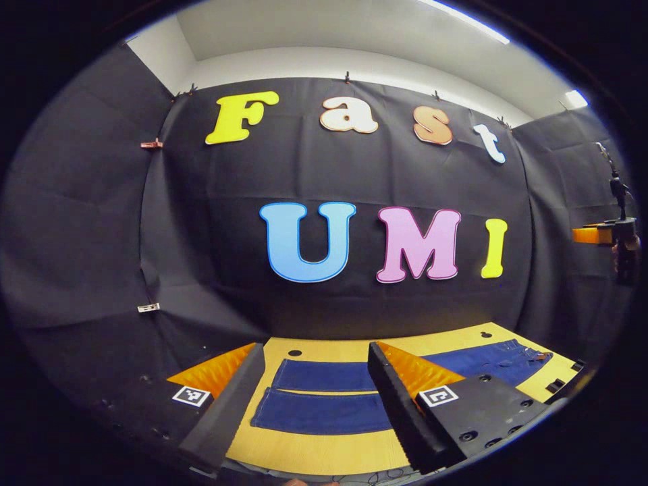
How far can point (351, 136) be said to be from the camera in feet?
2.298

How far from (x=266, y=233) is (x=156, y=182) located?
1.781 feet

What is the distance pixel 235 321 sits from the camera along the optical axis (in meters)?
0.727

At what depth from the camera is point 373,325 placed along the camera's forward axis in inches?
30.37

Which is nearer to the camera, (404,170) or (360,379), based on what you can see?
(360,379)

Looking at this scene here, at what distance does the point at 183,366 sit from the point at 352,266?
2.944 ft

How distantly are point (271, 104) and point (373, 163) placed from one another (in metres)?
0.492

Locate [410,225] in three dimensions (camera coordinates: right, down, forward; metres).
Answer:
(0.317, -0.075, 0.743)

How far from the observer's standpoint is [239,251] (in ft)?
2.319

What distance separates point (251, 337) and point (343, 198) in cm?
68.9

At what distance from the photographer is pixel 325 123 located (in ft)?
2.262

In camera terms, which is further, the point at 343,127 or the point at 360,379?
the point at 343,127

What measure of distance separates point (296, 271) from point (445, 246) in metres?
0.595

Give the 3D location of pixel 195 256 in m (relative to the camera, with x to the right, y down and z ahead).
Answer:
(-0.479, 0.053, 0.702)

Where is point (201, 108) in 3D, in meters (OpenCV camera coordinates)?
(-0.545, -0.697, 0.671)

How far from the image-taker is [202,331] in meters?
0.677

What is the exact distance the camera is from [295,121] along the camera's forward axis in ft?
2.238

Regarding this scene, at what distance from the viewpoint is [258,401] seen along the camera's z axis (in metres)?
0.385

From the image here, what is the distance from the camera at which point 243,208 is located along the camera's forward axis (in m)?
0.693

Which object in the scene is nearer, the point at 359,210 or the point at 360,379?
the point at 360,379

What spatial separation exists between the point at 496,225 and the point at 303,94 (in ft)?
3.630
